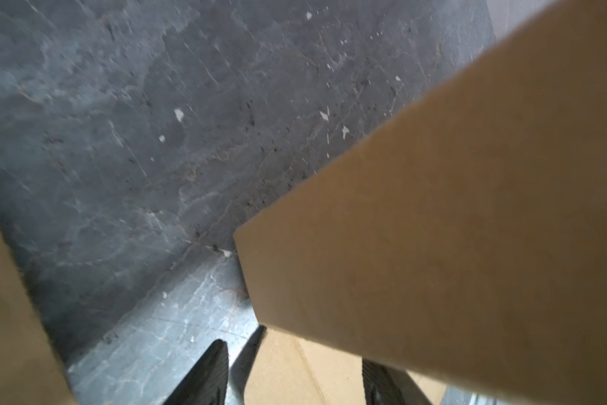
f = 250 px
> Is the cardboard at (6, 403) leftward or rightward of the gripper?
left
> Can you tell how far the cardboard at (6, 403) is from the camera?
about 96mm
